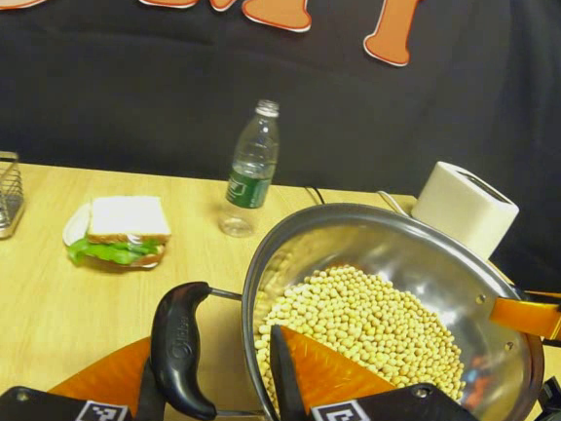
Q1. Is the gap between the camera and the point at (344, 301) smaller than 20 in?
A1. yep

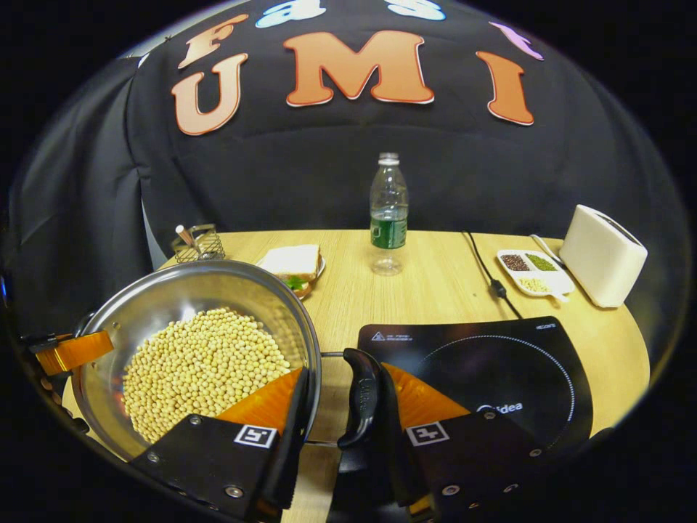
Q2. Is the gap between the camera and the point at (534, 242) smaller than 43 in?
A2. yep

